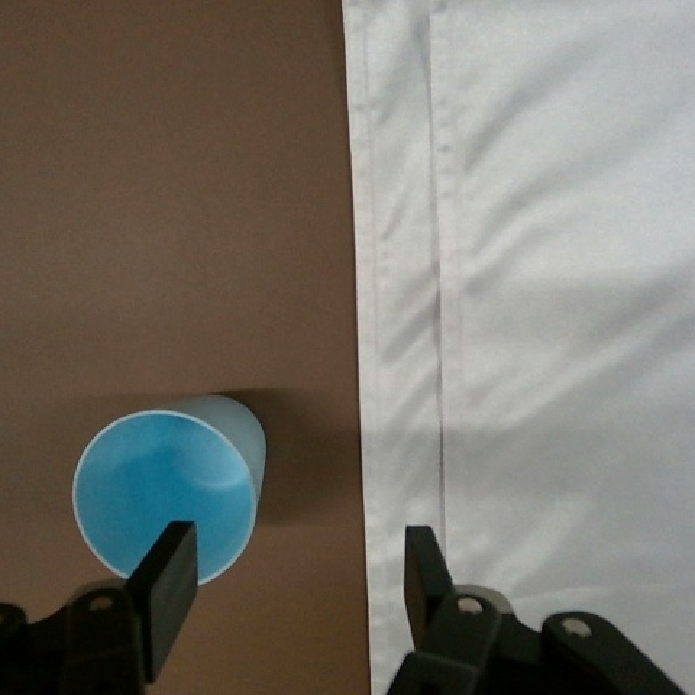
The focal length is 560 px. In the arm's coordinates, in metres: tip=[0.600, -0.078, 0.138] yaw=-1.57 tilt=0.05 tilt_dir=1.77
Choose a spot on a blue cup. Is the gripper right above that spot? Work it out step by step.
Blue cup: pixel (187, 462)
Where the gripper would land: (328, 443)
Offset right in the picture: about -0.078 m
Offset up in the picture: about -0.010 m
Picture right, in the arm's axes = (cos(yaw), sin(yaw)) = (cos(-1.57), sin(-1.57)) = (0.001, -1.000)
Picture up, in the arm's axes = (-sin(yaw), cos(yaw)) = (1.000, 0.001)
Move = offset right * picture right + offset up * picture up = -0.078 * (0.001, -1.000) + (-0.010) * (1.000, 0.001) = (-0.010, 0.078) m
Target = tip + move = (0.600, -0.078) + (-0.010, 0.078) = (0.590, 0.000) m
Length of the move = sqrt((-0.010)^2 + 0.078^2) = 0.079 m
Lined up (within 0.02 m)? 0.079 >= 0.02, so no
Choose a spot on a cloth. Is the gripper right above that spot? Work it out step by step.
Cloth: pixel (572, 167)
Where the gripper would land: (328, 443)
Offset right in the picture: about 0.125 m
Offset up in the picture: about 0.141 m
Picture right, in the arm's axes = (cos(yaw), sin(yaw)) = (cos(-1.57), sin(-1.57)) = (0.001, -1.000)
Picture up, in the arm's axes = (-sin(yaw), cos(yaw)) = (1.000, 0.001)
Move = offset right * picture right + offset up * picture up = 0.125 * (0.001, -1.000) + 0.141 * (1.000, 0.001) = (0.141, -0.125) m
Target = tip + move = (0.600, -0.078) + (0.141, -0.125) = (0.741, -0.203) m
Length of the move = sqrt(0.141^2 + (-0.125)^2) = 0.188 m
Lined up (within 0.02 m)? 0.188 >= 0.02, so no
